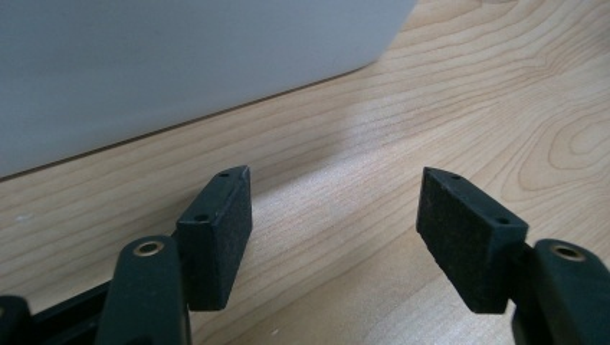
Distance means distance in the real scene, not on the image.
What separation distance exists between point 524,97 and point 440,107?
0.07m

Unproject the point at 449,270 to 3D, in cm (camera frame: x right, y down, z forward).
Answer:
(3.9, 2.6, 8.4)

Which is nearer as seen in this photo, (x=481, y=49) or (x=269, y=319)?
(x=269, y=319)

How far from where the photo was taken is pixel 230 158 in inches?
4.89

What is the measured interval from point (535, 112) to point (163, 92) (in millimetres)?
200

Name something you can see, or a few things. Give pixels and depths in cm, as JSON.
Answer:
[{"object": "grey box wall", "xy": [179, 65], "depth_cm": 9.5}]

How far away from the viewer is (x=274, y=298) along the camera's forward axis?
0.10 meters

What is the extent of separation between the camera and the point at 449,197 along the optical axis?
83 mm

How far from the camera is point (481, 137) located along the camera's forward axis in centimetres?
16.2

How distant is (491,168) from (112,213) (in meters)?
0.17

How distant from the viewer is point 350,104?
6.00 inches

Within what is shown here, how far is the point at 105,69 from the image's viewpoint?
3.26 inches

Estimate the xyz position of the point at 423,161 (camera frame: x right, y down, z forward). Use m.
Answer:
(0.055, -0.005, 0.146)

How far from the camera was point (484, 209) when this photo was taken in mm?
74

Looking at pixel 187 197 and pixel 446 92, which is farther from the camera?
pixel 446 92

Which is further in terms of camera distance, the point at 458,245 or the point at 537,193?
the point at 537,193

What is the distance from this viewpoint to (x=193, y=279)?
2.75 inches

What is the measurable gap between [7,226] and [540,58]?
29.5 centimetres
